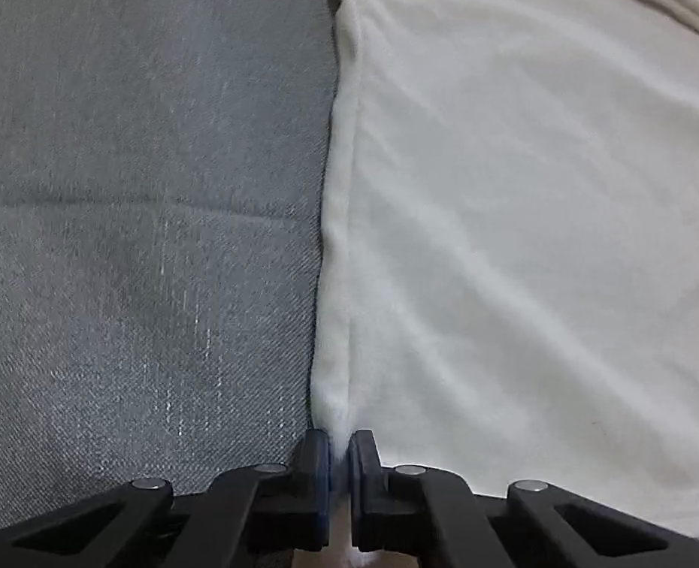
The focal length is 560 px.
Measured from the camera, the point at (666, 466) is 181 millimeters away.
Looking through the camera, the point at (101, 309) is about 155 millimeters away.
The picture puts the point at (448, 325) at a depth of 176 millimeters.
From the point at (666, 466) to the point at (318, 213) it is 160 millimeters.
